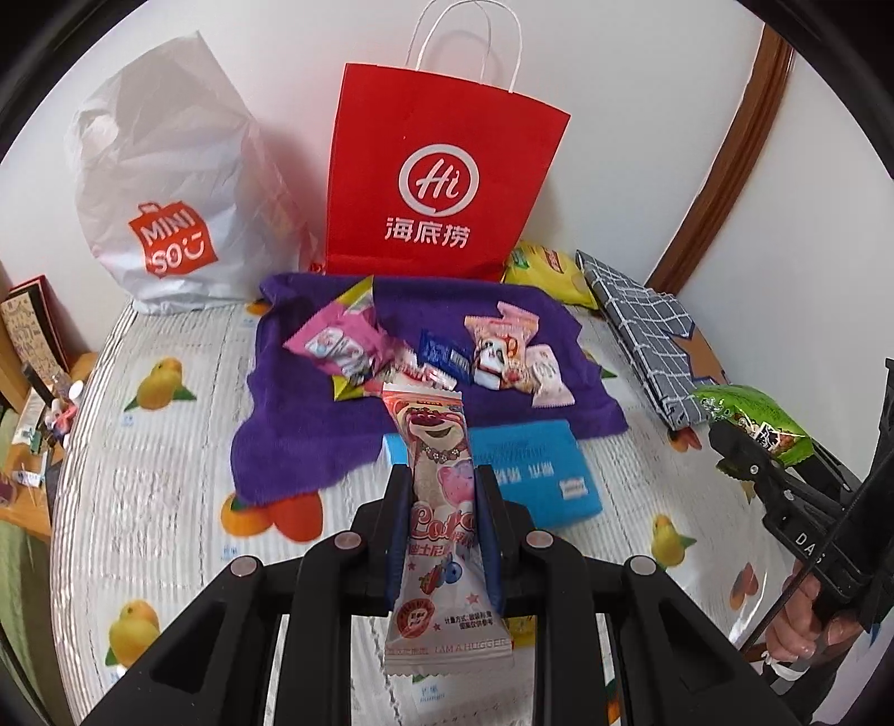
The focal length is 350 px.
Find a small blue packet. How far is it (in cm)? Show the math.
Location: (436, 351)
Edges: (420, 344), (470, 369)
Span in the image = √((470 − 420)² + (369 − 344)²) = 56 px
Physical span ≈ 5.7 cm
Depth = focal length × physical span / span in the image = 350 × 5.7 / 56 = 35.6 cm
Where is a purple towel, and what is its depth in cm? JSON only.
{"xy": [299, 442], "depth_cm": 23.1}
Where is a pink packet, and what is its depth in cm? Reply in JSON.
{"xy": [445, 626], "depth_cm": 7.4}
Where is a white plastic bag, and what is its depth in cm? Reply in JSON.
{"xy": [188, 210], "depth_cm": 22.1}
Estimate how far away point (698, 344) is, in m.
0.517
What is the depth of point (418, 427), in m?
0.130
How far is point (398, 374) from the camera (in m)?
0.300
